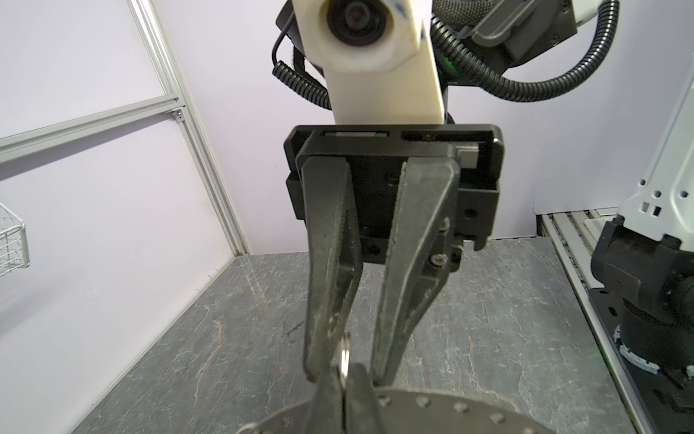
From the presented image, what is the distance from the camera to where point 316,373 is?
10.7 cm

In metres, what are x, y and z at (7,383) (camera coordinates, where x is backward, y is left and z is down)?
(-0.453, 0.480, 0.218)

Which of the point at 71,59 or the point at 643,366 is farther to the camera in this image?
the point at 71,59

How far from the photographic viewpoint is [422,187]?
125 millimetres

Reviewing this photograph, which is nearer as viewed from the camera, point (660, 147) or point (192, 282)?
point (660, 147)

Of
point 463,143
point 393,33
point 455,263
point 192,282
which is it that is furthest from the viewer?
point 192,282

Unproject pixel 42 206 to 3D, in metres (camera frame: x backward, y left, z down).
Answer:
(-0.499, 0.485, -0.016)

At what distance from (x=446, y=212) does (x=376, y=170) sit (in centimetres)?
3.4

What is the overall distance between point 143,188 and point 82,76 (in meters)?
0.215

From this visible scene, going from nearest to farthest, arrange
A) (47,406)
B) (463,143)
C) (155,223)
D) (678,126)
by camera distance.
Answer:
(463,143), (678,126), (47,406), (155,223)

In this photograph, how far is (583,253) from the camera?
543 millimetres

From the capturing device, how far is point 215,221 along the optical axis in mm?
845

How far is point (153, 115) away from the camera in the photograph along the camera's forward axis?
2.201 ft

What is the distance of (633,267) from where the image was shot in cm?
32.0

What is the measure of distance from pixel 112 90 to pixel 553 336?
0.826 metres

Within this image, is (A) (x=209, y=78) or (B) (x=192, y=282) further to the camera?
(B) (x=192, y=282)

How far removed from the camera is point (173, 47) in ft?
2.313

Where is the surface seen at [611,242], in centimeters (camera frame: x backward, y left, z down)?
(-34.1, -26.8, 2.3)

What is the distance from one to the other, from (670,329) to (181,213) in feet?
2.704

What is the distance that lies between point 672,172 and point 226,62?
0.730 m

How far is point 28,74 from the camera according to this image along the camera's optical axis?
1.578 feet

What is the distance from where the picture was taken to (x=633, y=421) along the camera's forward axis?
0.336m

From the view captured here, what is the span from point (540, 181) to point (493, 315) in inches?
12.02
